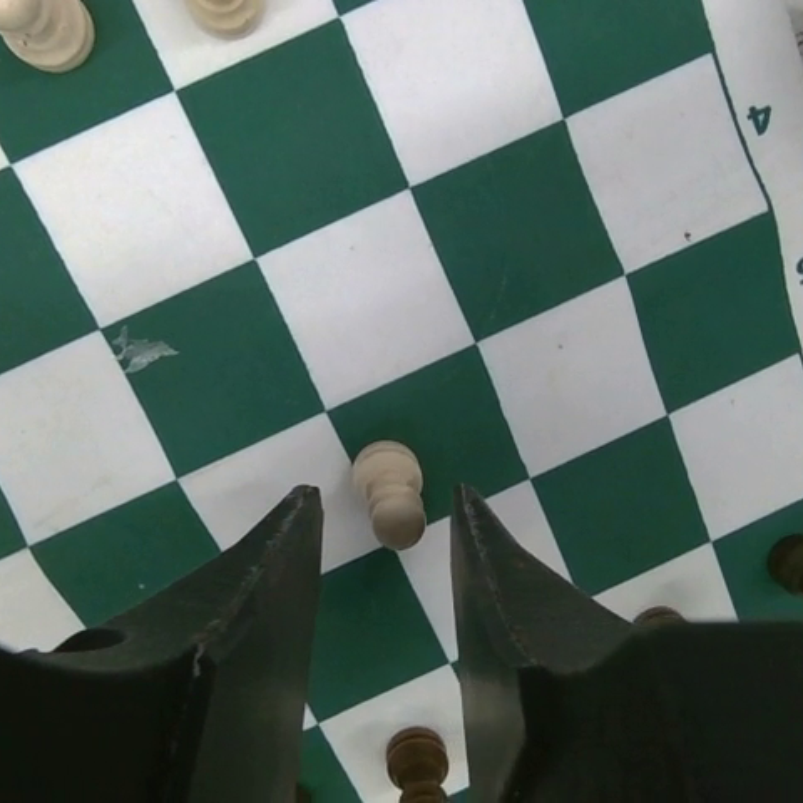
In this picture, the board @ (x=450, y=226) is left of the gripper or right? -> Right
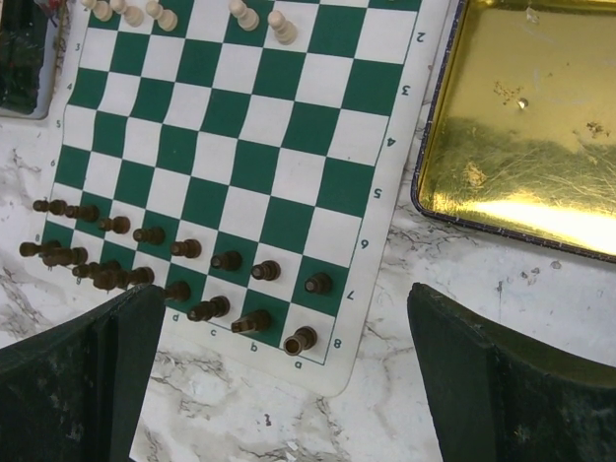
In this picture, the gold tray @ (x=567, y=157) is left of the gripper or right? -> Right
